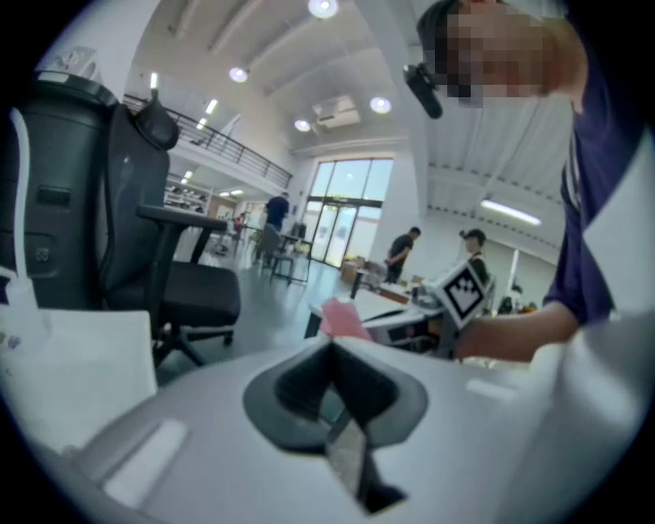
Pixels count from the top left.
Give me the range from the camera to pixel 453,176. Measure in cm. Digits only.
190.0
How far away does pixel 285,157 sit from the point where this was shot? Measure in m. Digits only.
5.637
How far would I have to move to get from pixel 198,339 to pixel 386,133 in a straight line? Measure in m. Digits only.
6.072
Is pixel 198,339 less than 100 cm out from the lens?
yes
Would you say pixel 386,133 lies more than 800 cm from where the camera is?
no
